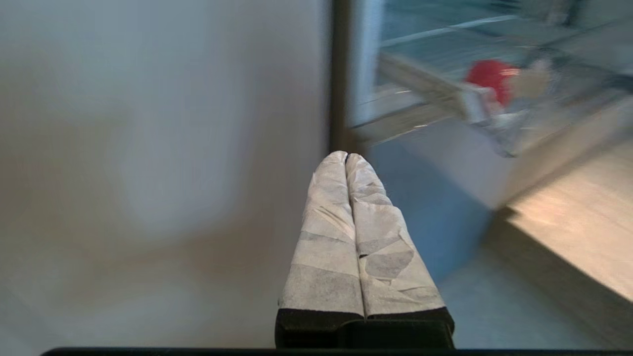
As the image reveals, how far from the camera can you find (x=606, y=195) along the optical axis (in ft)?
5.091

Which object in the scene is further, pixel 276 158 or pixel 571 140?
pixel 571 140

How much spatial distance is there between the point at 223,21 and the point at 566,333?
137.8cm

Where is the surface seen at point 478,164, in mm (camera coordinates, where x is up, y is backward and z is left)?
(38, -809, -408)

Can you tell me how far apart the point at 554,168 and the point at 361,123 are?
1.393 metres

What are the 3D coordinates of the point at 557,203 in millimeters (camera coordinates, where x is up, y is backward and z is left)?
(-112, -1518, -1143)

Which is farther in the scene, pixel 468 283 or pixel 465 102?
pixel 468 283

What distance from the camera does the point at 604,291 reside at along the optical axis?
3.890 feet

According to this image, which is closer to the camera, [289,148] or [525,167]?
[289,148]

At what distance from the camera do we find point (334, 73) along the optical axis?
533 mm

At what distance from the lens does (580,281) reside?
1215mm

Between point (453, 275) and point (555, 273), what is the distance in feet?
1.318

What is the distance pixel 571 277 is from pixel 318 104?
50.90 inches

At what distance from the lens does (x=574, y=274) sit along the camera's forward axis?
1240 mm

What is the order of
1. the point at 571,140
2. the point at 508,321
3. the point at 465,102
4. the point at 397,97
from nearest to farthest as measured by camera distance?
the point at 465,102, the point at 397,97, the point at 508,321, the point at 571,140

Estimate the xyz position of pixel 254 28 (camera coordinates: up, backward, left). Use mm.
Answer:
(211, -446, 86)

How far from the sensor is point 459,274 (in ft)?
4.088

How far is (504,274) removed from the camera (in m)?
1.245

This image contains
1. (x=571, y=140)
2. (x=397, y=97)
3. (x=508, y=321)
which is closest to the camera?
(x=397, y=97)

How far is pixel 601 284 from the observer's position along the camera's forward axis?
1.206m

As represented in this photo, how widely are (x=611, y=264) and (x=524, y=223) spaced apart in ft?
1.076

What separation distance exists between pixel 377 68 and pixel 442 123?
169 millimetres

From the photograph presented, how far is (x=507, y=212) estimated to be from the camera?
4.854 feet
